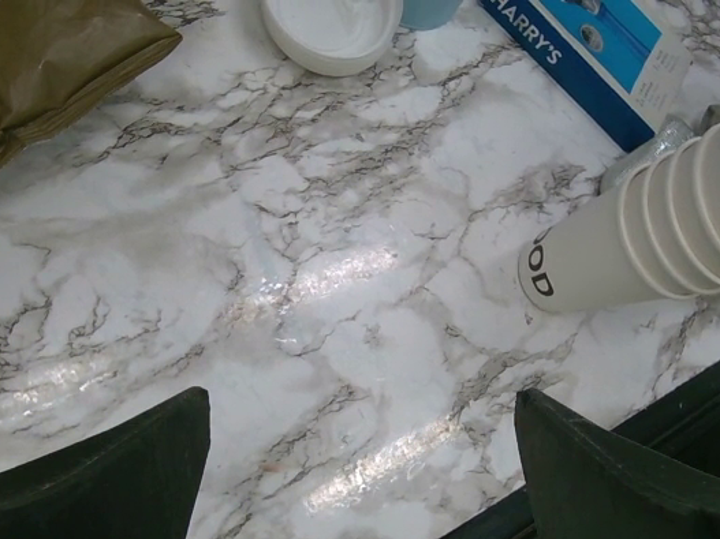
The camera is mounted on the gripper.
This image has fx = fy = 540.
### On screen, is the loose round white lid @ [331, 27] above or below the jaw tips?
above

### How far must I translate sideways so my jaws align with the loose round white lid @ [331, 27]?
left: 2.9 cm

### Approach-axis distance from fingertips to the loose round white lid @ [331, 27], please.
about 30.2 cm

